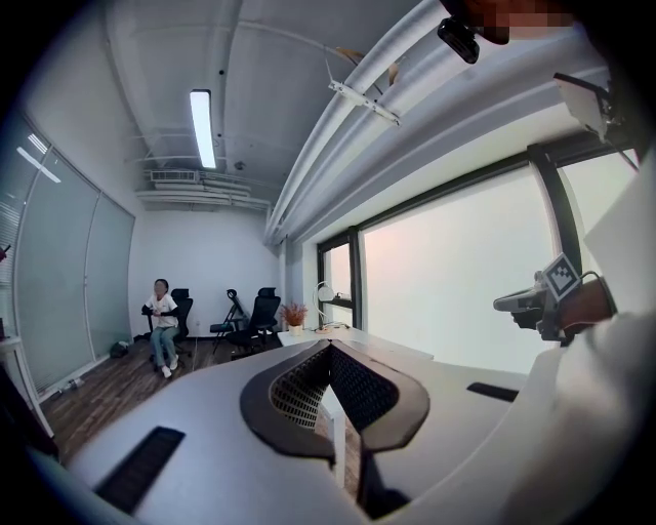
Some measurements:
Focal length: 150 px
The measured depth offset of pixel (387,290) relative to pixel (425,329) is 1 foot.
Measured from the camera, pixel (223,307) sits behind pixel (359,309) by 3 feet.
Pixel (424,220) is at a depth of 4 feet.
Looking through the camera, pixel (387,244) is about 5 feet away.
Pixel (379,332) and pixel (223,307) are 9 feet apart.
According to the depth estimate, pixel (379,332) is 5 feet from the camera.
